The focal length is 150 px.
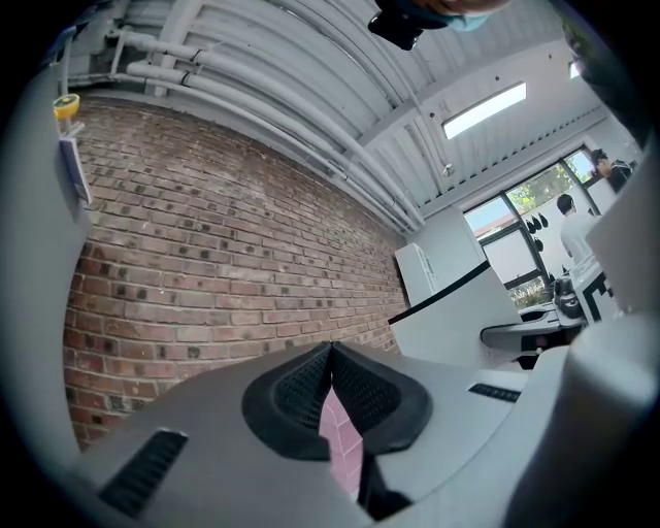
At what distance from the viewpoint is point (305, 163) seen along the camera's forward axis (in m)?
1.312

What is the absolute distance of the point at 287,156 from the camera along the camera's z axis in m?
1.159

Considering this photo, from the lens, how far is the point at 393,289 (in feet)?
5.038

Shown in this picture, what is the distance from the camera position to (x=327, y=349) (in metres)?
0.096

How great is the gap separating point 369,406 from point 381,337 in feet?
3.861

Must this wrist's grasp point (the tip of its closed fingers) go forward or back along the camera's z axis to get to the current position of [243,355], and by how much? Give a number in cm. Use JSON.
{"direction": "forward", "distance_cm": 35.7}

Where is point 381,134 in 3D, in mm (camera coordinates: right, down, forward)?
(500, -1275, 1218)

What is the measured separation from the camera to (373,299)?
47.18 inches

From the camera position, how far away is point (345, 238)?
4.101 feet

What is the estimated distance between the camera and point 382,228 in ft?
6.712

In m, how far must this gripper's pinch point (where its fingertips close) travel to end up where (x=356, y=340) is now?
0.892

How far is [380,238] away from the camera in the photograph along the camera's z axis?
5.959ft

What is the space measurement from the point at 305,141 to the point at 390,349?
70.95 inches

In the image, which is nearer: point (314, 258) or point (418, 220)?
point (314, 258)

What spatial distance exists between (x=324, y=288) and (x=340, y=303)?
148 mm

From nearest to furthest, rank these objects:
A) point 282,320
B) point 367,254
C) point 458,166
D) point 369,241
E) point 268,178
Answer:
1. point 282,320
2. point 268,178
3. point 367,254
4. point 369,241
5. point 458,166

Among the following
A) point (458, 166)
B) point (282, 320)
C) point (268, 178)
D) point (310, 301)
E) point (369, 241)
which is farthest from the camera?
point (458, 166)

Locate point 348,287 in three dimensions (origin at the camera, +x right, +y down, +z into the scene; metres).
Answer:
(0.122, 0.152, 1.028)

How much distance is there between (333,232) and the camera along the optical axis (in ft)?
3.806

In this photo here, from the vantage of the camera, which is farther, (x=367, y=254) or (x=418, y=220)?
(x=418, y=220)

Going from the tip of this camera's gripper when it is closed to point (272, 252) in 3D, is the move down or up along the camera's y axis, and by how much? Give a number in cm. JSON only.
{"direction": "up", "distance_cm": 11.4}

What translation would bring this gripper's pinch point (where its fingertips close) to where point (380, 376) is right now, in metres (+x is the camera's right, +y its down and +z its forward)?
(0.016, 0.000, -0.048)

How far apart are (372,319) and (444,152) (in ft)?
7.810

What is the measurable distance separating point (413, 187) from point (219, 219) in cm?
261.3

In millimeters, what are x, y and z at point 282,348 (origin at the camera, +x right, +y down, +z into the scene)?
(-196, 342, 576)

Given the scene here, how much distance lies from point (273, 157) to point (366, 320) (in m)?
1.401
